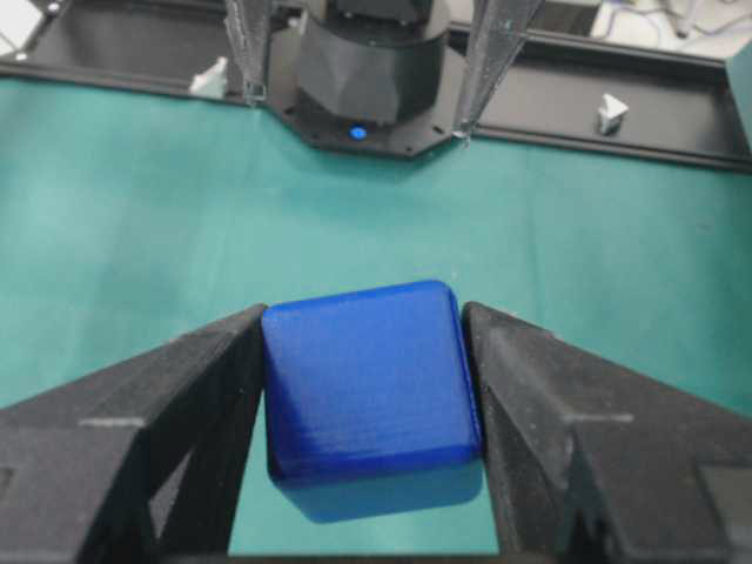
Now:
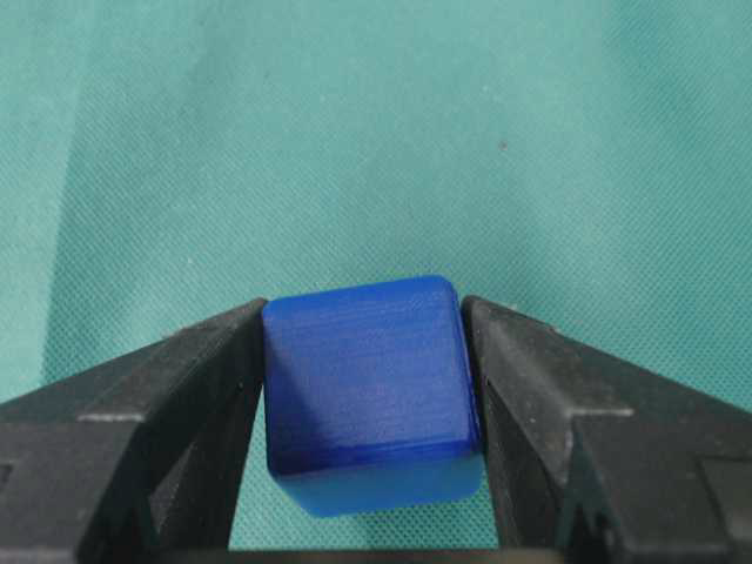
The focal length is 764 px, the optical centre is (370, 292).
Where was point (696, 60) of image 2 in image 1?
hidden
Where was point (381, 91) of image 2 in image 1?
hidden
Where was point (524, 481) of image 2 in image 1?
on the gripper
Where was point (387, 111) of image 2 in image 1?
hidden
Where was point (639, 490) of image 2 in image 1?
on the gripper
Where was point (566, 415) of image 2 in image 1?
on the gripper
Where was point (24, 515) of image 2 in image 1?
on the gripper
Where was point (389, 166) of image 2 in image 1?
hidden
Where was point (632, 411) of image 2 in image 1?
on the gripper
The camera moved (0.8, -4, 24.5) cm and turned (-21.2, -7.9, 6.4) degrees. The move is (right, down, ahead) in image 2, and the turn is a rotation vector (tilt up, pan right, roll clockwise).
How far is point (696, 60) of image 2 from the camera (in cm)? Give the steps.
In image 1: hidden, so can't triangulate
Estimated depth ≈ 23.6 cm
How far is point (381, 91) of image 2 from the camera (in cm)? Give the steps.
In image 1: hidden, so can't triangulate
Estimated depth ≈ 23.3 cm
